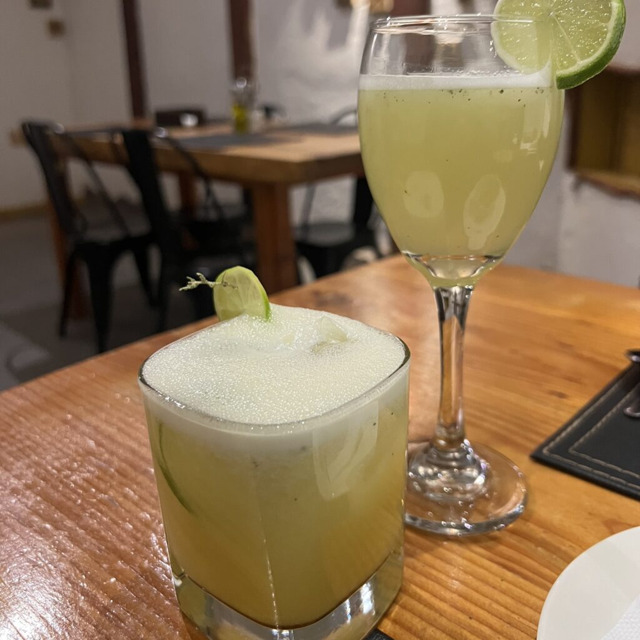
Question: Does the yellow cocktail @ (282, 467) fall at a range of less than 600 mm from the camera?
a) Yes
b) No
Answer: a

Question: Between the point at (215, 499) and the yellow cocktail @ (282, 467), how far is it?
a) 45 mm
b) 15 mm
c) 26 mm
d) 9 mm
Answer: c

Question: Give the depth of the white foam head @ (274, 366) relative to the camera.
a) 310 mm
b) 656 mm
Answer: a

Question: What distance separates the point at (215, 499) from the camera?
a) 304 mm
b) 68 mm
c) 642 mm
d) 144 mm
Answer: a

